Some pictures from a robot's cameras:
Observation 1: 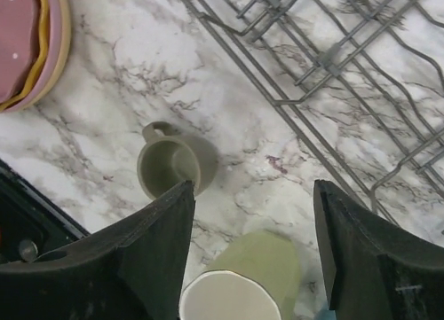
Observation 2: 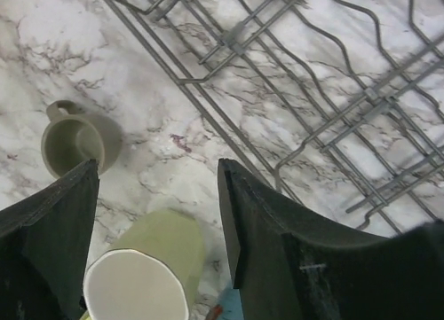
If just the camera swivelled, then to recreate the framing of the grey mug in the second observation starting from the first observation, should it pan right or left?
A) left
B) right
B)
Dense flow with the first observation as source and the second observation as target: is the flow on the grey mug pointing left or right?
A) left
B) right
A)
